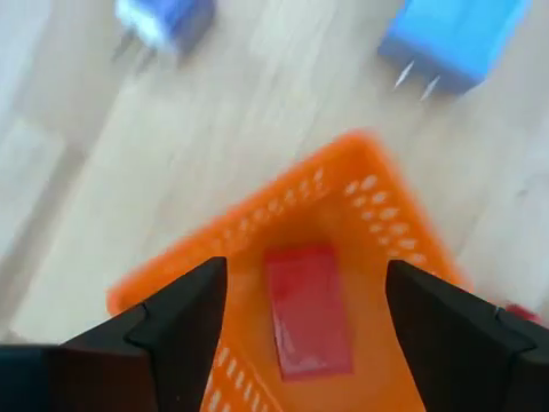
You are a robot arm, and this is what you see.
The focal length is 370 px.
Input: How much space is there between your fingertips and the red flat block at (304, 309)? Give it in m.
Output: 0.062 m
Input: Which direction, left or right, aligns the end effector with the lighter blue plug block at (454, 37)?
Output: right
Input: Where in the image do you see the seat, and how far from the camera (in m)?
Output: This photo doesn't show any seat.
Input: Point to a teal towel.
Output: I don't see any teal towel in this image.
